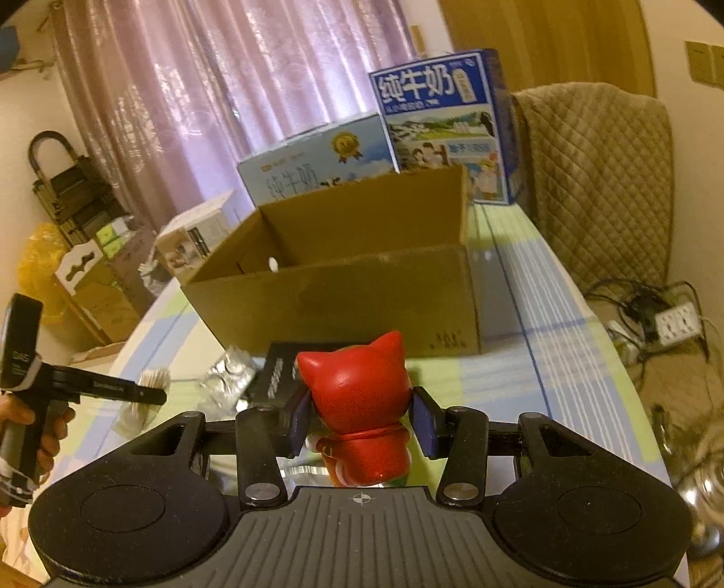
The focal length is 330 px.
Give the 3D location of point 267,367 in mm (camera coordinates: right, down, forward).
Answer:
(-87, 50, 301)

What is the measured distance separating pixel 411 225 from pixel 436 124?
0.686ft

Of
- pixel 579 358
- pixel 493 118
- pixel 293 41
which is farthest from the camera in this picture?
pixel 293 41

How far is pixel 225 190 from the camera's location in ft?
5.10

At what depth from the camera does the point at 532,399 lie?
10.54 inches

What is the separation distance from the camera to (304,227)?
1.717 feet

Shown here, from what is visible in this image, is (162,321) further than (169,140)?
No

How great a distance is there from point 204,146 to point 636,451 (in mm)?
1829

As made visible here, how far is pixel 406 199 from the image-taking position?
45.2 cm

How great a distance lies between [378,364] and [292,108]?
1531 mm

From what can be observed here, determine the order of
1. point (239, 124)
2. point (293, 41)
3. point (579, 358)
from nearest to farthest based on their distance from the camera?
point (579, 358) → point (293, 41) → point (239, 124)

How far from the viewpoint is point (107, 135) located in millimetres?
1329

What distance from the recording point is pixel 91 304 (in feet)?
3.61

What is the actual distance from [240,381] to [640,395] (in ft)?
2.32

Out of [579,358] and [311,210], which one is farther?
[311,210]

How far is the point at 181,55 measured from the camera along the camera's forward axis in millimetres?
1078

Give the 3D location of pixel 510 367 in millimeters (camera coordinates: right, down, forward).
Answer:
(143, 52, 303)

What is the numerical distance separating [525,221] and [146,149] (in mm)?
1843

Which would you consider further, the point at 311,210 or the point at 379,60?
the point at 379,60

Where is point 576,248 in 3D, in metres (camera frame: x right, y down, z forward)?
(0.481, -0.145, 0.640)

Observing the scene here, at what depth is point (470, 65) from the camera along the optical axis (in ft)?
1.31

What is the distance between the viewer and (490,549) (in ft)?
0.14

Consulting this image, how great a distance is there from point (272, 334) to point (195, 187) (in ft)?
5.09
